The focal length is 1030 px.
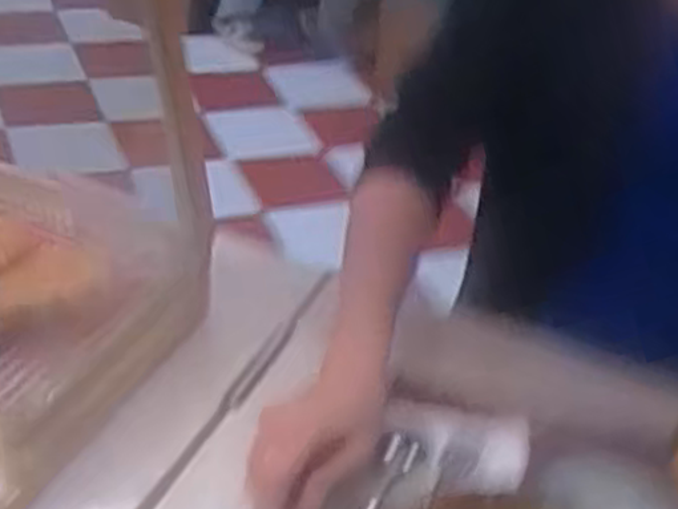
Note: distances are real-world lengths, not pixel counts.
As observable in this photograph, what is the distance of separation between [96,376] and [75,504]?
9.8 cm

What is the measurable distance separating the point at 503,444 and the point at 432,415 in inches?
2.28

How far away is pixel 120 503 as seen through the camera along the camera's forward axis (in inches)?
27.91

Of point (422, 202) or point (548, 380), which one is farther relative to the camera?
point (422, 202)

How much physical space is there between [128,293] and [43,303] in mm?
92

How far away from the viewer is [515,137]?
1109 mm

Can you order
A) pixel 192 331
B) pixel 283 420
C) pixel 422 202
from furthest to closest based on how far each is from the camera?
1. pixel 422 202
2. pixel 192 331
3. pixel 283 420

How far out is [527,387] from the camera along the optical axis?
2.840ft

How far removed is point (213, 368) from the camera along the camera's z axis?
0.83 m

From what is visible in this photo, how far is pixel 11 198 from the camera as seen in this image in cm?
86.0

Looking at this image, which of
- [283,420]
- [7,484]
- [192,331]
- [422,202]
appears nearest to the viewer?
[7,484]

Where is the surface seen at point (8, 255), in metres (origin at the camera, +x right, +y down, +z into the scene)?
(-0.247, 0.001, 0.764)

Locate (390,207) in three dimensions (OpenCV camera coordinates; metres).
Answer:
(0.049, -0.045, 1.003)

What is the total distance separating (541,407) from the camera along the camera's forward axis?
85.7 cm

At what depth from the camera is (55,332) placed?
28.42 inches

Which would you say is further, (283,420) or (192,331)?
(192,331)

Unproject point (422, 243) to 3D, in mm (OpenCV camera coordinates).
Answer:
(82, -10, 1019)

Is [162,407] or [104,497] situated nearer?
[104,497]

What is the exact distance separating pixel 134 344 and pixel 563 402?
0.35m

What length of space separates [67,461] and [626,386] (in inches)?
17.96

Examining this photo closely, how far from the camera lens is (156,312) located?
807 millimetres

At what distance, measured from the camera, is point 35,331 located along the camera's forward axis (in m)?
0.70

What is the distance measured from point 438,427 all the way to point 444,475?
0.04 meters
